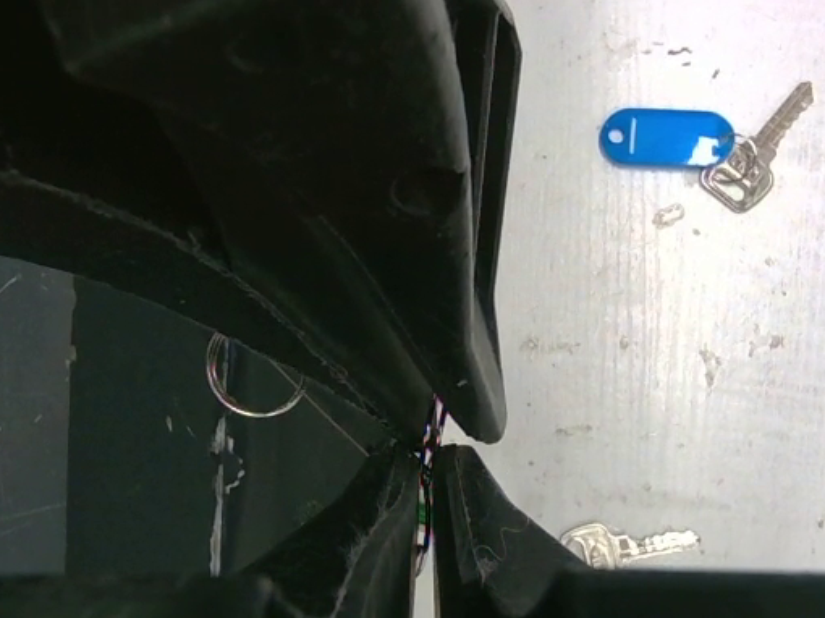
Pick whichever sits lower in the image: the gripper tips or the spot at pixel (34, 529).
The spot at pixel (34, 529).
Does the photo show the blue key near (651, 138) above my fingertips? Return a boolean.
True.
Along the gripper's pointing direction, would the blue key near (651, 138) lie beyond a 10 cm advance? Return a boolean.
True
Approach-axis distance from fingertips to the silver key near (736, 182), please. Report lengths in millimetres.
142 mm.
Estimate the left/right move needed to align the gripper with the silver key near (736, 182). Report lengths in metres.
0.117 m to the right.
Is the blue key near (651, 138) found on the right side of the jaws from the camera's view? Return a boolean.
True
